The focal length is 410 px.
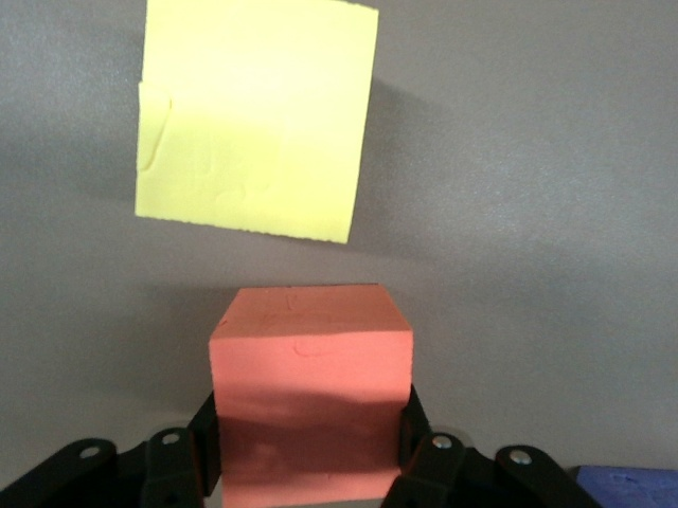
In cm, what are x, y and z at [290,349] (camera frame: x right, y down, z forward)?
(-1.6, 2.8, 12.6)

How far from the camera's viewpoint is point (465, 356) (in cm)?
19.3

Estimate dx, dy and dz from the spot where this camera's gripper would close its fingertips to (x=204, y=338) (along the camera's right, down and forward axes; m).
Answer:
(-0.050, -0.027, 0.016)

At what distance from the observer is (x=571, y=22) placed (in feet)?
0.55

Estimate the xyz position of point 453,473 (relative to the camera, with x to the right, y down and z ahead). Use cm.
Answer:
(2.7, 5.2, 9.9)

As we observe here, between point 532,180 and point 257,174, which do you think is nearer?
point 257,174

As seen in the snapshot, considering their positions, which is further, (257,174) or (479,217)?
(479,217)

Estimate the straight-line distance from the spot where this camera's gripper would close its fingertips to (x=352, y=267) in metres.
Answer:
0.06

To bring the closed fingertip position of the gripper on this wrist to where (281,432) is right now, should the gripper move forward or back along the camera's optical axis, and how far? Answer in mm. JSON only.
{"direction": "back", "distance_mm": 33}

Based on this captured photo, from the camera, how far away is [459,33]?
0.17 meters

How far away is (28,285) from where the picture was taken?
16.9 centimetres

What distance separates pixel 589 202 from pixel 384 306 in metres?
0.11

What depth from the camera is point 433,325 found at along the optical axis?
0.619 ft

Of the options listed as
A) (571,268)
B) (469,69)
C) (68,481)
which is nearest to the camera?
(68,481)

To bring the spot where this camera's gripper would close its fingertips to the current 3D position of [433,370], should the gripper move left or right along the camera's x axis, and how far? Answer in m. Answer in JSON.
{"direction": "right", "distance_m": 0.053}

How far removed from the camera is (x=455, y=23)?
164 mm

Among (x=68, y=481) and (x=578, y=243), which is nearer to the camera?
(x=68, y=481)

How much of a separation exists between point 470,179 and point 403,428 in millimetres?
106

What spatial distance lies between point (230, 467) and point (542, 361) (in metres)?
0.15

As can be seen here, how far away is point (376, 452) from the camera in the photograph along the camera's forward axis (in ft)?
0.45

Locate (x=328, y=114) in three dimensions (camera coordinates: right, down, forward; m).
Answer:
(-0.004, -0.038, 0.110)

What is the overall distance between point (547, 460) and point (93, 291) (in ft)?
0.58

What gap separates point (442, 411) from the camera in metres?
0.20

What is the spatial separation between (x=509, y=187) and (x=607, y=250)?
0.06 m

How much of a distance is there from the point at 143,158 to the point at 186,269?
0.07m

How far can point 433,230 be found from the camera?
0.590ft

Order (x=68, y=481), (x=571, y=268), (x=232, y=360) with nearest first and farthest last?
(x=68, y=481), (x=232, y=360), (x=571, y=268)
